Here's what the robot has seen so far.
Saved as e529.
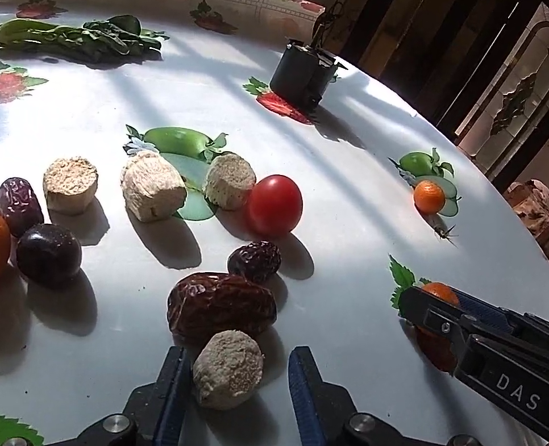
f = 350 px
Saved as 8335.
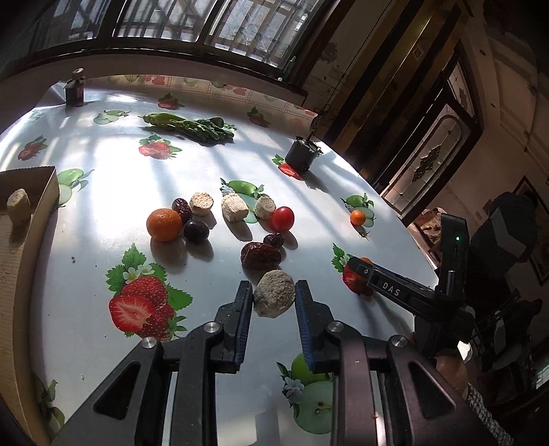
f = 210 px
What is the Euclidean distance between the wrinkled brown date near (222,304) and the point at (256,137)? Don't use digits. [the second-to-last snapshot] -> Seventeen centimetres
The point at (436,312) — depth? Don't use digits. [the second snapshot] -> Thirteen centimetres
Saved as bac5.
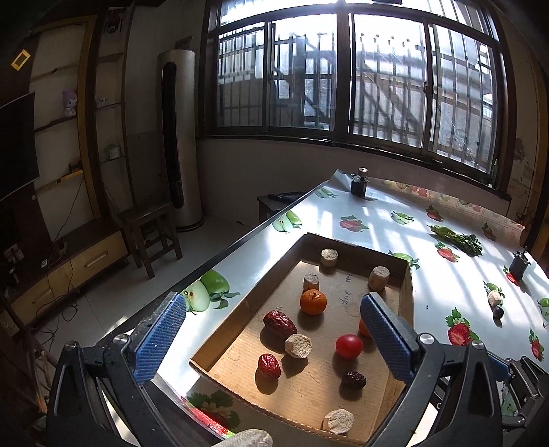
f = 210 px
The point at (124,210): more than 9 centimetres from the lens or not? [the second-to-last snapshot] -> Yes
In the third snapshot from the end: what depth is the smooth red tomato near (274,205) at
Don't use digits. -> Seventeen centimetres
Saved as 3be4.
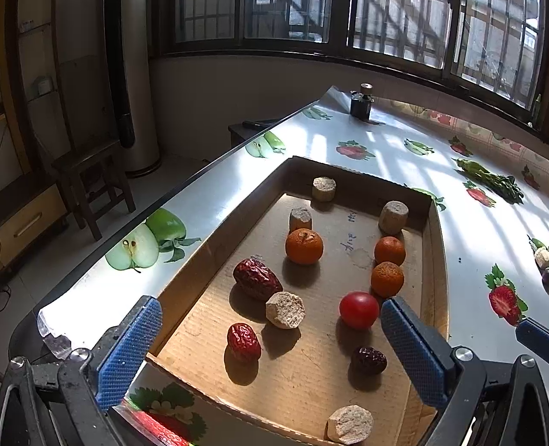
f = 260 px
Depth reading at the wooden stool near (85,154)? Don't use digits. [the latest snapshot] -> One hundred nine centimetres
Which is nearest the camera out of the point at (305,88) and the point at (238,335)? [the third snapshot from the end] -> The point at (238,335)
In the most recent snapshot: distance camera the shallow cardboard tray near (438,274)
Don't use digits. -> Twenty-one centimetres
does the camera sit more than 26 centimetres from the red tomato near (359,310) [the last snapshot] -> No
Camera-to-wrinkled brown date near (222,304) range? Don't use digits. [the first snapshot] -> Twelve centimetres
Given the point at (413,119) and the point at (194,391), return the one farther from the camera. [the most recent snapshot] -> The point at (413,119)
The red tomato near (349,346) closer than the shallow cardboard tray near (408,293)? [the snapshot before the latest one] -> Yes
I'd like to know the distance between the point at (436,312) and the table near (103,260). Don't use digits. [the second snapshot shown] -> Thirty centimetres
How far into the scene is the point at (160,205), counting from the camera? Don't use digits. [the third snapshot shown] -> One hundred thirty-three centimetres
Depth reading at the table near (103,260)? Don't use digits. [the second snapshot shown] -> Fourteen centimetres
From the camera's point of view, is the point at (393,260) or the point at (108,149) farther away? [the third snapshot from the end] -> The point at (393,260)
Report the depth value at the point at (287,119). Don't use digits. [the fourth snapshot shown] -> Fifty centimetres
